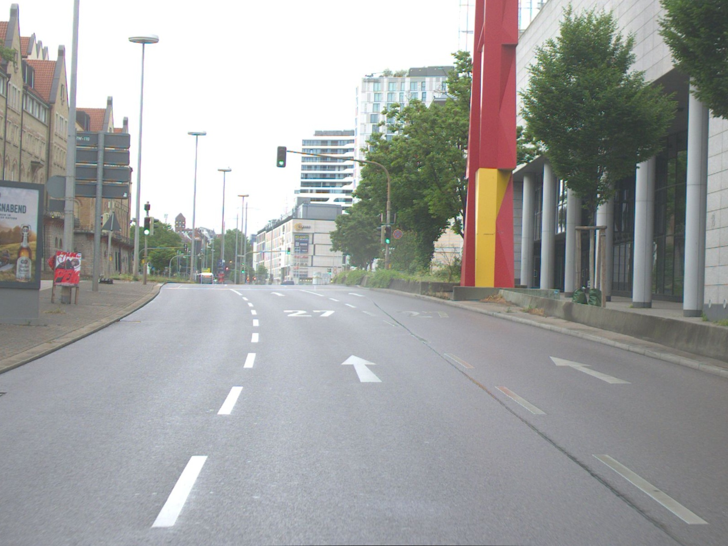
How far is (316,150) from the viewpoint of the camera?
7209 cm

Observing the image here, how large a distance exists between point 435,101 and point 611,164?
27.4m

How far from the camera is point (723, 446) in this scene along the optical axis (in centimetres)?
1286

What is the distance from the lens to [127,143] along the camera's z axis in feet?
169

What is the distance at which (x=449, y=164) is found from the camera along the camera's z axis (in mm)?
78239

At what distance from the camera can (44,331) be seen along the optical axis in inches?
1043

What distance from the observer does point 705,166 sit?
4674 centimetres

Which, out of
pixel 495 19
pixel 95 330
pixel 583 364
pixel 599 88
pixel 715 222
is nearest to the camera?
pixel 583 364

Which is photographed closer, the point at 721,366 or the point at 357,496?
the point at 357,496

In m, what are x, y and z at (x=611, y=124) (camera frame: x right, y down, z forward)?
(5.79, -3.46, 36.41)

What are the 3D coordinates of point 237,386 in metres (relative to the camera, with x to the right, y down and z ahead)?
(-1.46, 1.30, 18.06)

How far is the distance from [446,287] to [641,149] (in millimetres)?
18635

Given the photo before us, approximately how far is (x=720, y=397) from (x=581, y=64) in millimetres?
21271

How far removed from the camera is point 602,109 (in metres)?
36.4

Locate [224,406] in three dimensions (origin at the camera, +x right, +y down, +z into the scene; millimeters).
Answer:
(-1375, 1312, 15446)

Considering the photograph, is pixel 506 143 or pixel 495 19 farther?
pixel 495 19

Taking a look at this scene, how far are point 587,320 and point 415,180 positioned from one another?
146 ft

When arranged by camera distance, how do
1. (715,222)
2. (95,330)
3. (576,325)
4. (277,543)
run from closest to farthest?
(277,543) → (95,330) → (576,325) → (715,222)

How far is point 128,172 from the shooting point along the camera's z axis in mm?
51492

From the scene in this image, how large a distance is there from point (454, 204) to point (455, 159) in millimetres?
3416

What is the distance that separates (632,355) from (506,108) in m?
27.1

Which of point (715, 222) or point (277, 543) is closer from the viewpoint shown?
point (277, 543)

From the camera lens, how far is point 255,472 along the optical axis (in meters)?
10.9
